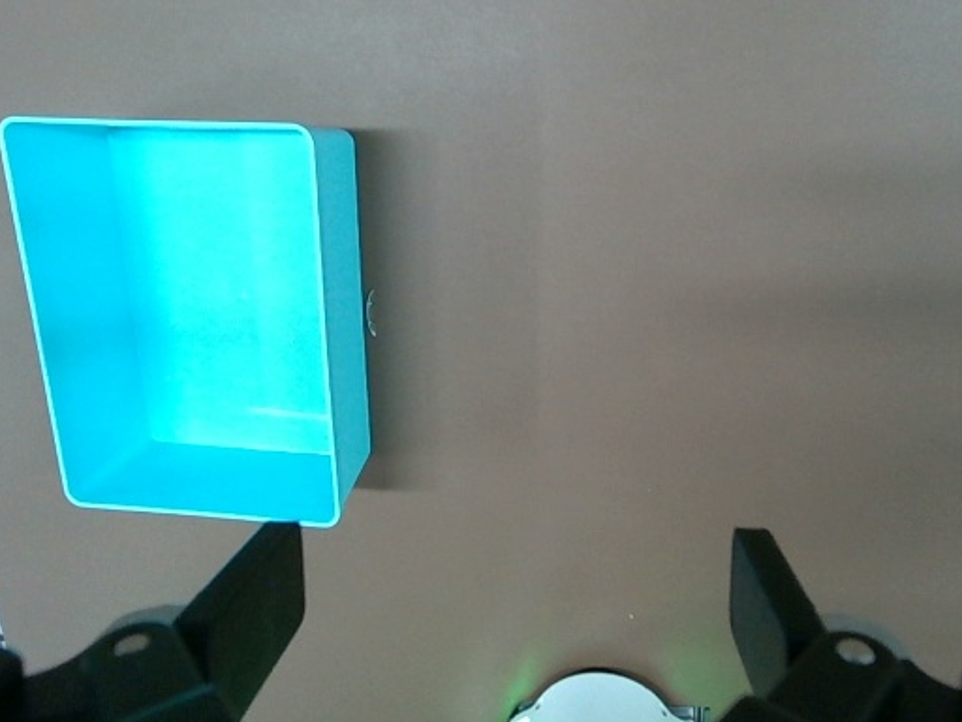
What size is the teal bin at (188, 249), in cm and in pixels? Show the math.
True size ≈ 33.1 cm
Edge pixels: (178, 122), (193, 515)
Size in pixels = √((193 − 178)² + (515 − 122)²) = 393 px
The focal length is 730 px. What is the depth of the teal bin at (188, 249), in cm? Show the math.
Distance = focal length × true size ÷ size in pixels = 730 × 33.1 ÷ 393 = 61.5 cm
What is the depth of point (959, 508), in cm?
64.1
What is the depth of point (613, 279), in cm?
61.6
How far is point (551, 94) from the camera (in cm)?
58.2
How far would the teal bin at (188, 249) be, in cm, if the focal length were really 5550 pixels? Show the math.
Distance = focal length × true size ÷ size in pixels = 5550 × 33.1 ÷ 393 = 467.4 cm
